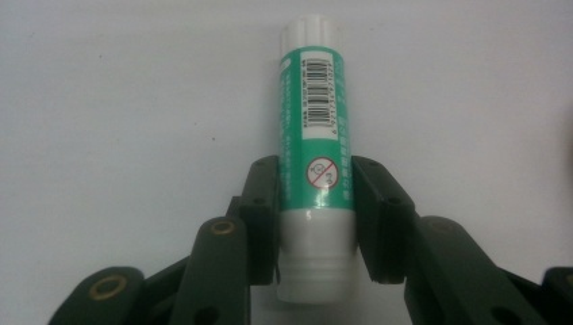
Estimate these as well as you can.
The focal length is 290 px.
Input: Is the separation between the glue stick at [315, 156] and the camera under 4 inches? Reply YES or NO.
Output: YES
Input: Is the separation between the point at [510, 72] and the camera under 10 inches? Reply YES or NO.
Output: YES
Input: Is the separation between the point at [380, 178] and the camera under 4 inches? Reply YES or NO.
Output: YES
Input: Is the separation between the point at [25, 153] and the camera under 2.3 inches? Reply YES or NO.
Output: NO
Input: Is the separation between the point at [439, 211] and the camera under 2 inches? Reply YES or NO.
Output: NO
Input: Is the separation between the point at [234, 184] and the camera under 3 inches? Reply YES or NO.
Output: NO
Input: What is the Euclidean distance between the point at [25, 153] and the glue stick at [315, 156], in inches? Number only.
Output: 4.4
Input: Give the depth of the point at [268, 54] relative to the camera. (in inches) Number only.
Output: 5.0
